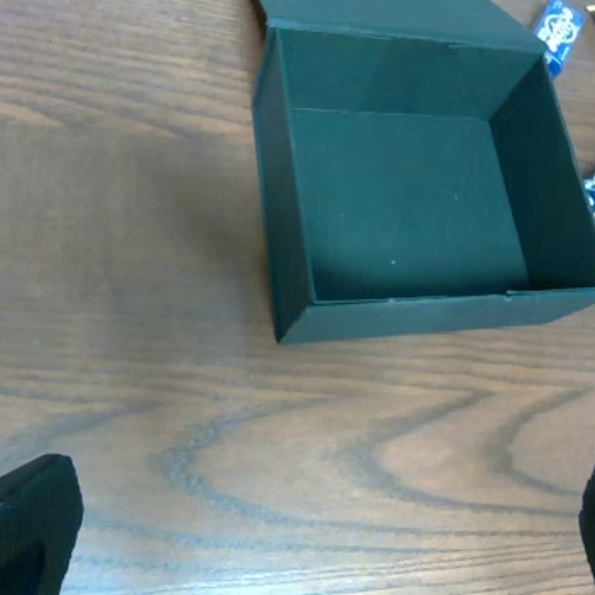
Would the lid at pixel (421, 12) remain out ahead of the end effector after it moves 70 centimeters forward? No
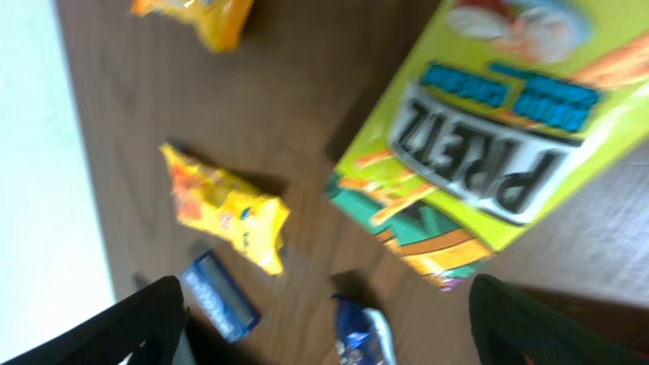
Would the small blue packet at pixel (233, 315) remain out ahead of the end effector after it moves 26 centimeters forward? No
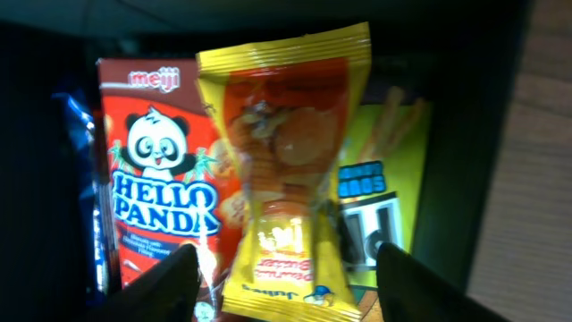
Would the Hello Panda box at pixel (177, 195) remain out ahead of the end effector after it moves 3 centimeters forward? Yes
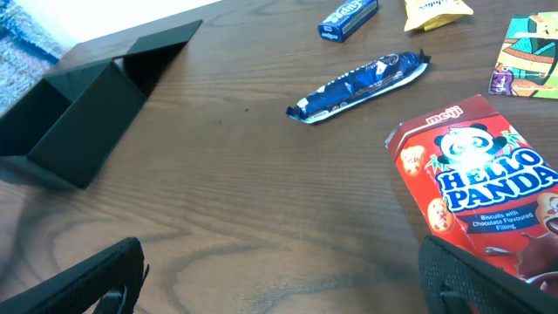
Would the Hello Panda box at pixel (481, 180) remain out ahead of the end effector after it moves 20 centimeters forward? No
